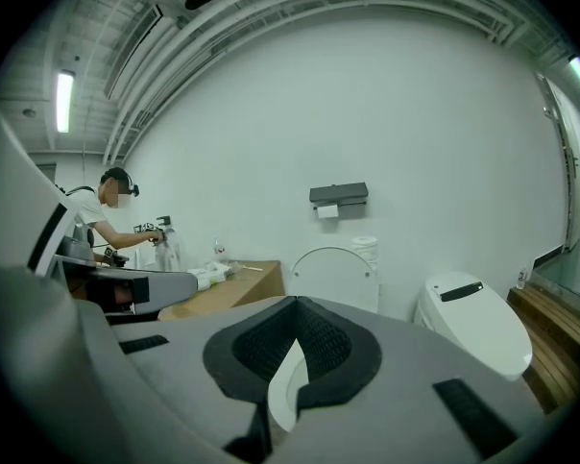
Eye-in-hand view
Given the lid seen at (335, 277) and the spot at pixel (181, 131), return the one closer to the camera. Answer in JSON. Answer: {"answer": "lid seen at (335, 277)"}
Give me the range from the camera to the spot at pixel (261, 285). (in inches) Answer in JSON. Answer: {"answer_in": 28}
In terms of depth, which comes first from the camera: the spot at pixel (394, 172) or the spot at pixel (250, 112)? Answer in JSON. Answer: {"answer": "spot at pixel (394, 172)"}
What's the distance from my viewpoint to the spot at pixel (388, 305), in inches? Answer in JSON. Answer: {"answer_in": 29}
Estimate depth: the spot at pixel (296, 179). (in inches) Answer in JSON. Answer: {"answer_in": 31}
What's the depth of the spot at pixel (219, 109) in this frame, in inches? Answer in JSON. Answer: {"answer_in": 34}
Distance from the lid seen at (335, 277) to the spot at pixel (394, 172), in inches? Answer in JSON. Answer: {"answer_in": 24}
